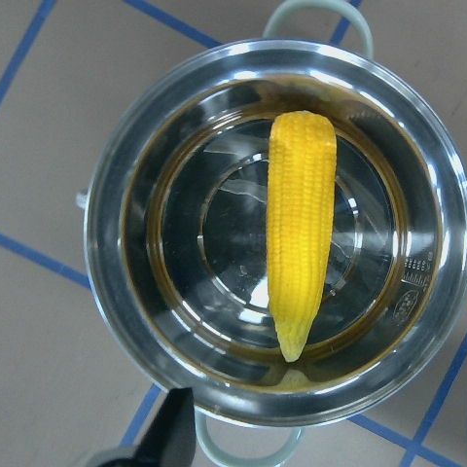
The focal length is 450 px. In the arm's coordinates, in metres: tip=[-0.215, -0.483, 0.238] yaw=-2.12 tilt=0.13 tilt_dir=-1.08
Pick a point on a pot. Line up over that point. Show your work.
Pot: pixel (176, 203)
Where the gripper would land: (296, 319)
Error right in the image ≈ -0.087 m
Error up in the image ≈ 0.083 m
Image right, in the arm's axes = (cos(yaw), sin(yaw)) = (cos(-2.12), sin(-2.12)) = (-0.522, -0.853)
Image up, in the arm's axes = (-sin(yaw), cos(yaw)) = (0.853, -0.522)
Move = error right * image right + error up * image up = -0.087 * (-0.522, -0.853) + 0.083 * (0.853, -0.522) = (0.116, 0.031) m
Goal = tip + move = (-0.215, -0.483) + (0.116, 0.031) = (-0.099, -0.452) m
Distance to move = sqrt(0.116^2 + 0.031^2) = 0.120 m
Lined up already (within 0.02 m)? 0.120 >= 0.02, so no
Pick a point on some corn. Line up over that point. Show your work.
Corn: pixel (302, 146)
Where the gripper would land: (296, 319)
Error right in the image ≈ 0.004 m
Error up in the image ≈ 0.118 m
Image right, in the arm's axes = (cos(yaw), sin(yaw)) = (cos(-2.12), sin(-2.12)) = (-0.522, -0.853)
Image up, in the arm's axes = (-sin(yaw), cos(yaw)) = (0.853, -0.522)
Move = error right * image right + error up * image up = 0.004 * (-0.522, -0.853) + 0.118 * (0.853, -0.522) = (0.099, -0.065) m
Goal = tip + move = (-0.215, -0.483) + (0.099, -0.065) = (-0.116, -0.548) m
Distance to move = sqrt(0.099^2 + (-0.065)^2) = 0.118 m
Lined up already (within 0.02 m)? 0.118 >= 0.02, so no
